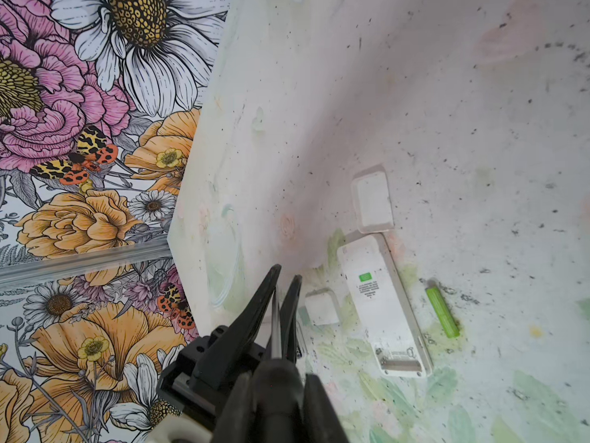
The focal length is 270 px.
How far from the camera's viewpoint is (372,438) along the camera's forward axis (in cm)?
32.6

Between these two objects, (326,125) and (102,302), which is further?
(102,302)

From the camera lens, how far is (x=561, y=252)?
0.191 meters

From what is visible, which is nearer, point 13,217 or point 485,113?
point 485,113

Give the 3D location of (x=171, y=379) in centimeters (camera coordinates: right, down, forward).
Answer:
(-8.4, 10.0, 17.2)

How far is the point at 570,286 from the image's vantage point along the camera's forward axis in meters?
0.189

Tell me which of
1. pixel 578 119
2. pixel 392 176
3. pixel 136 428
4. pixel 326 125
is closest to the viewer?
pixel 578 119

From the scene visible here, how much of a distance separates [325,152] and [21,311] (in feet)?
2.676

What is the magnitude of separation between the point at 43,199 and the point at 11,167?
94mm

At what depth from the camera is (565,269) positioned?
19.0 centimetres

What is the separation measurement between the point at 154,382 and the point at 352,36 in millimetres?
807

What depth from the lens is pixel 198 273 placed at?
69.6 centimetres

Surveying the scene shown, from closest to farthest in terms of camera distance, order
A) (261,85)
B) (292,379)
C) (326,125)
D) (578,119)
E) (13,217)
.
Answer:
1. (292,379)
2. (578,119)
3. (326,125)
4. (261,85)
5. (13,217)

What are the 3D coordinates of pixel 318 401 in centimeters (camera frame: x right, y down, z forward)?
(0.6, 4.5, 7.0)

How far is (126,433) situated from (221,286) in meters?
0.397

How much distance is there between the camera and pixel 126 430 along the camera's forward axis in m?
0.588

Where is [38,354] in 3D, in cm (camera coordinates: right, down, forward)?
(-60.8, 29.4, 58.5)

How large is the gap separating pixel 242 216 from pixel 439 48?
35.6cm

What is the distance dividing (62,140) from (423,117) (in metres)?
0.580

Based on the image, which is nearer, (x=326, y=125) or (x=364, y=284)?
(x=364, y=284)

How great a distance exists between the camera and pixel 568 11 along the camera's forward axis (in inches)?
7.08

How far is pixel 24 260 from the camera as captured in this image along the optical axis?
2.087 feet

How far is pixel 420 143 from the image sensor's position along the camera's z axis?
0.248 m
